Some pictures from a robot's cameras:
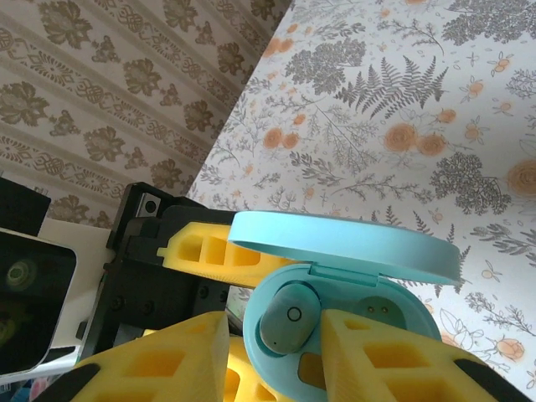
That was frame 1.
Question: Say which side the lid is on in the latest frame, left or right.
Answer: Right.

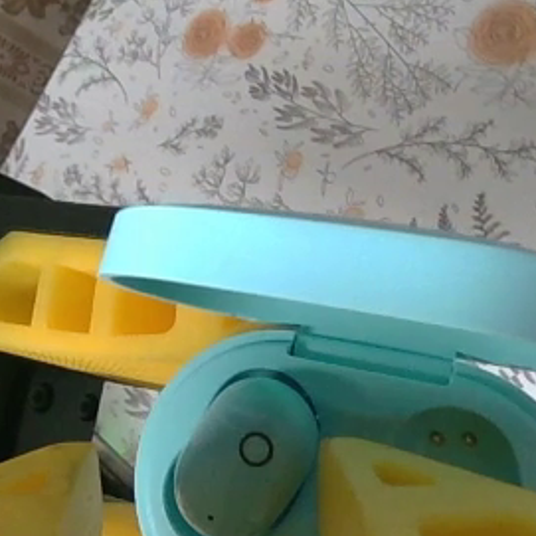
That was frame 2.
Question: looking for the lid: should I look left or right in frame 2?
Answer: Right.

